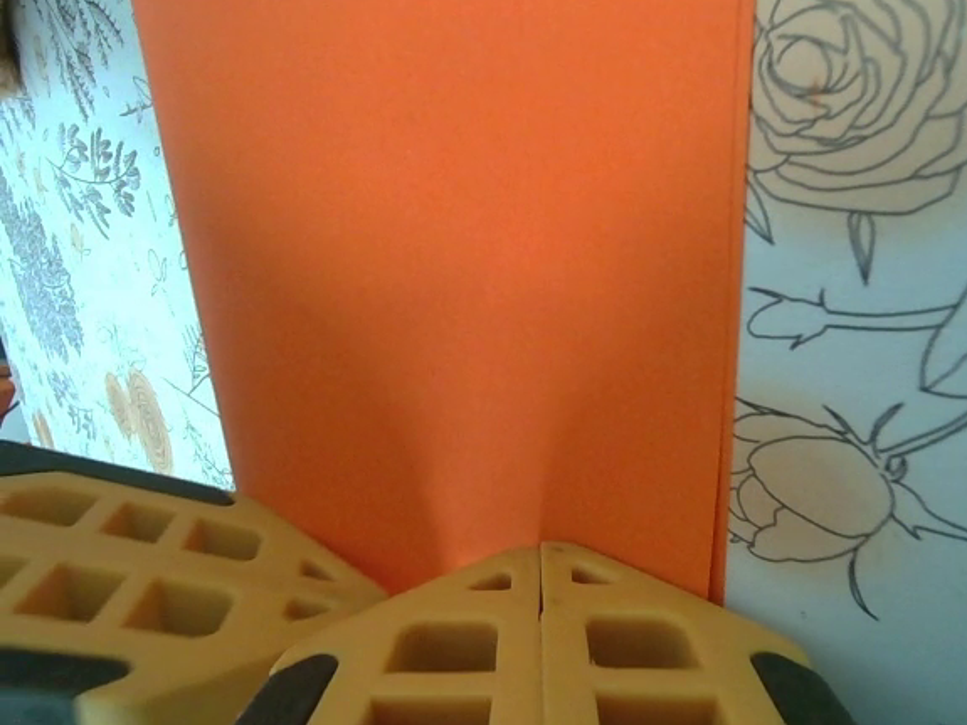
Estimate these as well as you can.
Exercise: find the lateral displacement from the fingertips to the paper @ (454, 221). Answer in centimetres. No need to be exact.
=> 1 cm to the left, approximately.
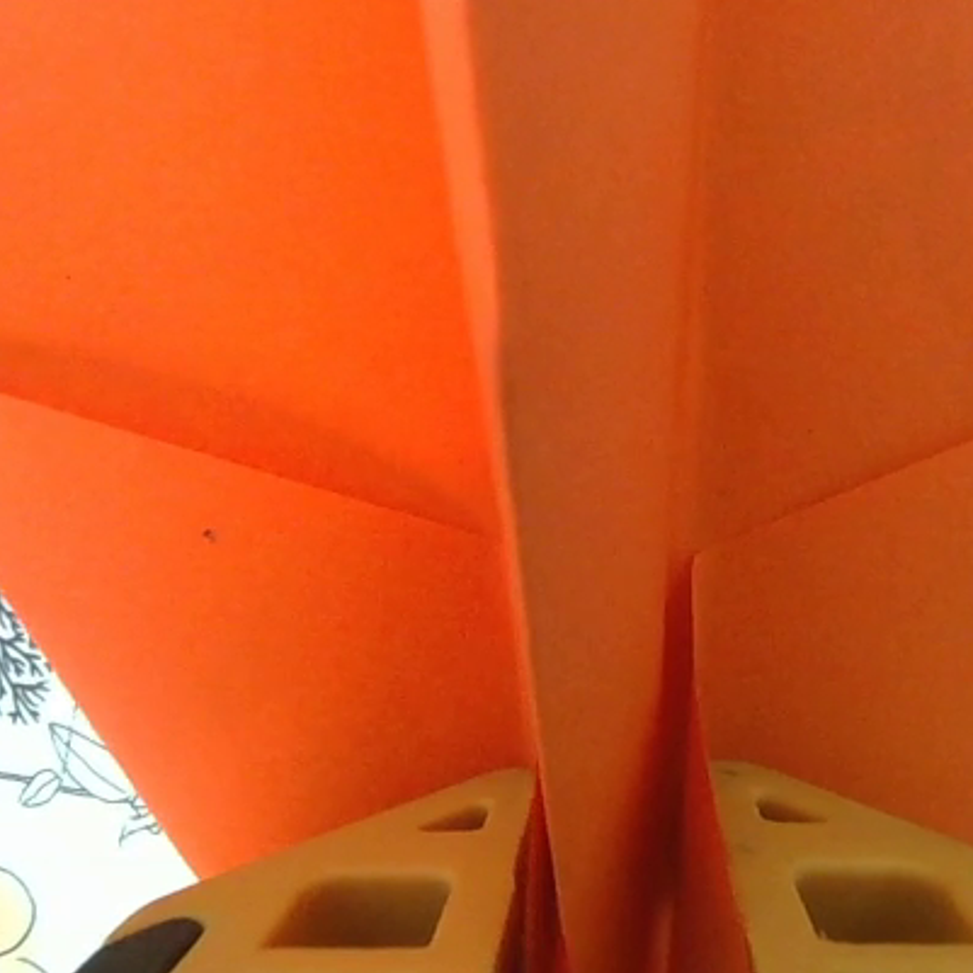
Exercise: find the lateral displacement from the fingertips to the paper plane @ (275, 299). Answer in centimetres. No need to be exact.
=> 3 cm to the left, approximately.
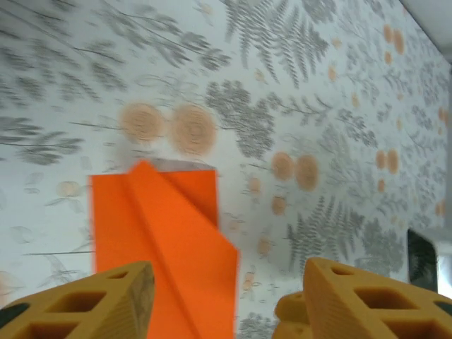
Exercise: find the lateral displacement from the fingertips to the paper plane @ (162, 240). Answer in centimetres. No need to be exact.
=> 4 cm to the left, approximately.
